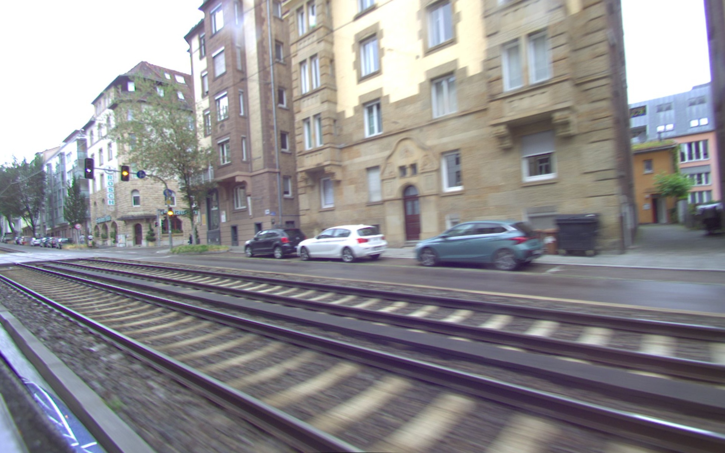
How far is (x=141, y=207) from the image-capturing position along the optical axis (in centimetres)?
4459

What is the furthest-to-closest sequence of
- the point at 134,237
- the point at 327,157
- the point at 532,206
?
the point at 134,237, the point at 327,157, the point at 532,206

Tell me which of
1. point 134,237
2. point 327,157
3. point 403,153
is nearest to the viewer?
point 403,153

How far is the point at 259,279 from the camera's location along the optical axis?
13.2m

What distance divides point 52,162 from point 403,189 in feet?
293

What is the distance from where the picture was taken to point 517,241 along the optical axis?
10.6 metres

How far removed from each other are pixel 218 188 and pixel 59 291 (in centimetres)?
1399

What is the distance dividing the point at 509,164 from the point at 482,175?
3.83 feet

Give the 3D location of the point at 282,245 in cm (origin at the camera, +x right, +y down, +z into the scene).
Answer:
(-352, 96, 1783)

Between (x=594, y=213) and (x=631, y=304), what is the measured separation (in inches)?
296

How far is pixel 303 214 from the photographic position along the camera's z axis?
2348 cm

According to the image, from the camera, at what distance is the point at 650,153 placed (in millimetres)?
30221

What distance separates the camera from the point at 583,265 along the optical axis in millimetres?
11723

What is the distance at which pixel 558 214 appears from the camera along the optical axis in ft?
46.6

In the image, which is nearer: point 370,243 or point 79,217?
point 370,243

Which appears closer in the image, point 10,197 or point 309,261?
point 309,261

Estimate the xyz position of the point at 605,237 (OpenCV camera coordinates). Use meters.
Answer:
(8.56, 0.42, 12.98)

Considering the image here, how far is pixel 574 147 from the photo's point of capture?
44.6 feet

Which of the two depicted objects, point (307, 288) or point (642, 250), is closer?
point (307, 288)

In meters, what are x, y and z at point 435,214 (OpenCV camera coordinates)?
(3.61, -0.49, 17.27)

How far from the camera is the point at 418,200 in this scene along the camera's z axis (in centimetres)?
1828

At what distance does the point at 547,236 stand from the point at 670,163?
23.4 metres

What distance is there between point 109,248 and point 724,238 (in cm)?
5874
